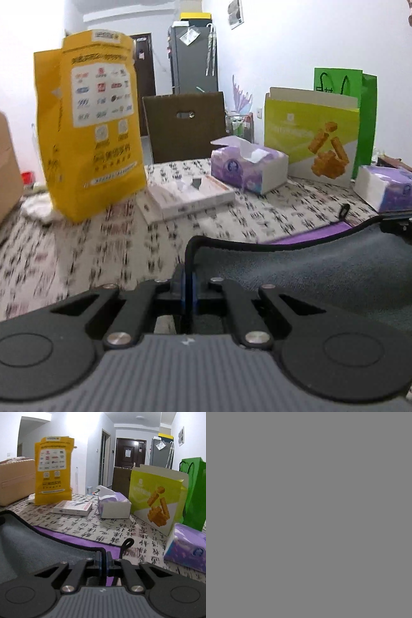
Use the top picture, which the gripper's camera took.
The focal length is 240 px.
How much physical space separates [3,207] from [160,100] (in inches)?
35.12

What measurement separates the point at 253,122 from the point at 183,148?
1.117 m

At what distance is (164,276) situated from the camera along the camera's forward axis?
0.865 ft

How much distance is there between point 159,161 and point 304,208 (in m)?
0.920

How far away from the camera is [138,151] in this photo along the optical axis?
0.434 metres

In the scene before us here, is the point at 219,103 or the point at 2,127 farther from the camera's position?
the point at 219,103

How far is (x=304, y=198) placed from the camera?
1.390 feet

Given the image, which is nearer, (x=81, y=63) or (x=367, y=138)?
(x=81, y=63)

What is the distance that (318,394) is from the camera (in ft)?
0.115

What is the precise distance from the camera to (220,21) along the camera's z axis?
7.055ft

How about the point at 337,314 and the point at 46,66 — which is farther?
the point at 46,66

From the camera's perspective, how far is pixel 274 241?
31.7 centimetres

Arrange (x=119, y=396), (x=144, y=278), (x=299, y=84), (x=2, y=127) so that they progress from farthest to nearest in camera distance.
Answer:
(x=299, y=84)
(x=2, y=127)
(x=144, y=278)
(x=119, y=396)

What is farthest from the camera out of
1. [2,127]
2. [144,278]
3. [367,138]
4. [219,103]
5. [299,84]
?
[299,84]

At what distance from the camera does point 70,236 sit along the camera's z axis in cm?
33.1

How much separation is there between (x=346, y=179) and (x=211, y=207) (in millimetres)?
314

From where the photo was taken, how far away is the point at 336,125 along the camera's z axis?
0.417 m

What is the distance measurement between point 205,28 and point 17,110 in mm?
2469

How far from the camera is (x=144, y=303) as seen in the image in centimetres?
7.7

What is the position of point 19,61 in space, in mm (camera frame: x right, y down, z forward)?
(-2001, -1618, 1606)

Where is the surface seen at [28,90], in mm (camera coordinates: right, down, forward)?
(-1895, -1284, 1806)

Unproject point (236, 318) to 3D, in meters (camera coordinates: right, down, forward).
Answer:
(0.010, 0.035, 0.069)

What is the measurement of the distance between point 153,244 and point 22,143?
109.12 inches
